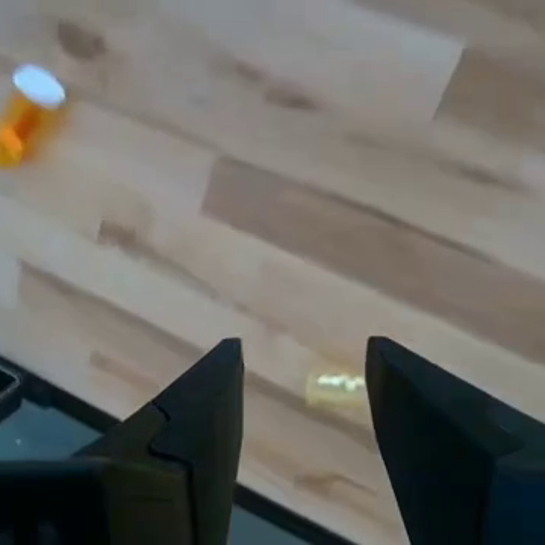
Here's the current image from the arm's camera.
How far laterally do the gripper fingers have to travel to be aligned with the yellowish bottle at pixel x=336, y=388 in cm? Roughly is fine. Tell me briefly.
3 cm right or so.
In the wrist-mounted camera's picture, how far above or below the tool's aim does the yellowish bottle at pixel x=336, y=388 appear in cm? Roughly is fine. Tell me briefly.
Estimate: 12 cm down.
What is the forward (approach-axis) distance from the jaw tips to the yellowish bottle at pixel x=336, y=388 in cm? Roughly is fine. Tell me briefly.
17 cm along the approach axis.
